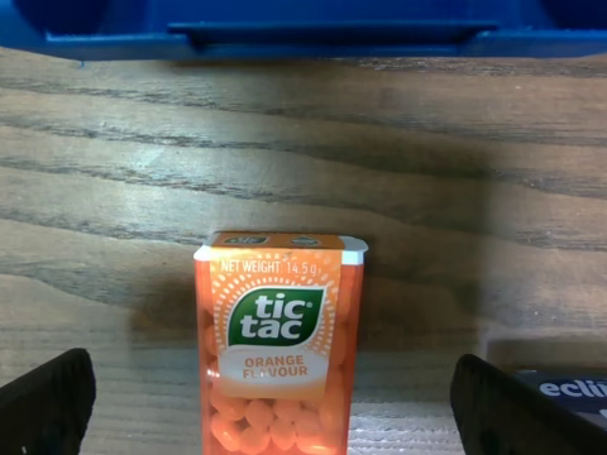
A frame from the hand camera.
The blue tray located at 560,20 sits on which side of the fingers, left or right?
right

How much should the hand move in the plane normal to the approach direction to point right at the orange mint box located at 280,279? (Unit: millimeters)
right by 3 millimetres; up by 24 millimetres

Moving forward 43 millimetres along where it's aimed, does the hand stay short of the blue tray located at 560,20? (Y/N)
N

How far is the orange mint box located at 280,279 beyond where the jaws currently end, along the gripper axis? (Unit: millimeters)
7 millimetres

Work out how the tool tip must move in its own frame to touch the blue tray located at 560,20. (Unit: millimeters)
right by 60 millimetres; up by 76 millimetres; forward by 29 millimetres

